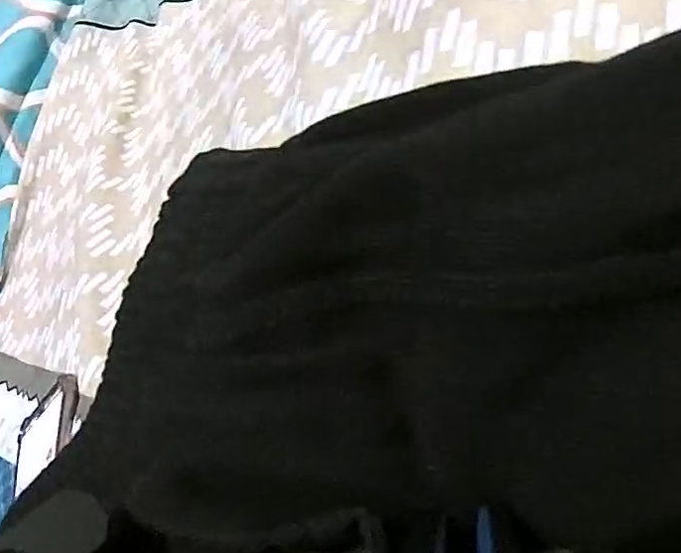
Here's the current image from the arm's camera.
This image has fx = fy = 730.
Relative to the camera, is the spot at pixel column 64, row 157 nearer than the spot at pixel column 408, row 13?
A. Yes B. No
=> B.
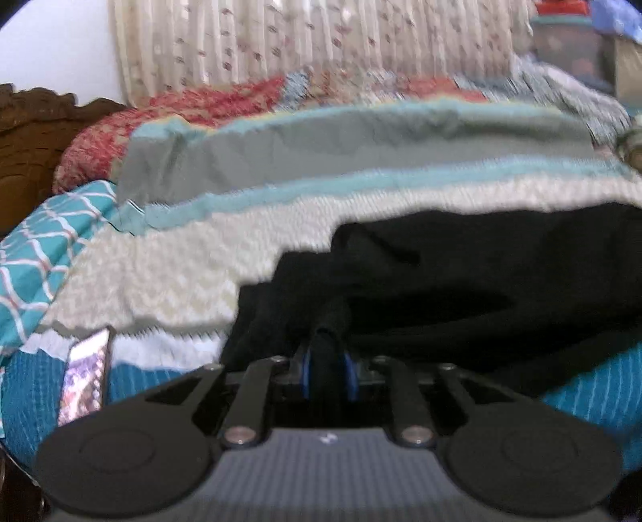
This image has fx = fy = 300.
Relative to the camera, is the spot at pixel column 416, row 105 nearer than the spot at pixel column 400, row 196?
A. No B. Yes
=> A.
